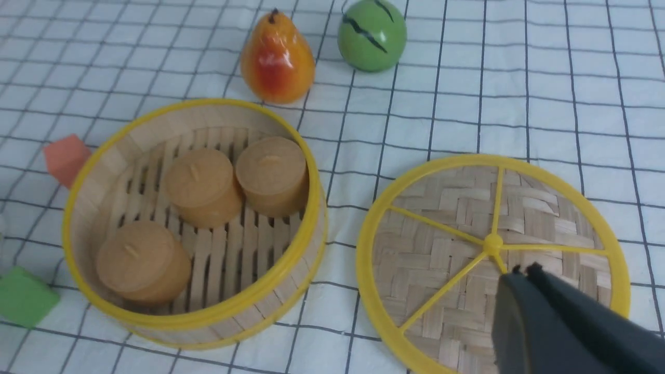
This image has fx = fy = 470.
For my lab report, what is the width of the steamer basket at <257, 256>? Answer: Something like 21.7 cm.
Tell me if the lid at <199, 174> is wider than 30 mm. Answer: yes
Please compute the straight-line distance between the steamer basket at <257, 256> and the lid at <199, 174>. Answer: Roughly 8.8 cm in a straight line.
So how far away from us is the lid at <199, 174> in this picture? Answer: I'd estimate 41.5 cm.
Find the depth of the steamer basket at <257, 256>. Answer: Maybe 40.9 cm.
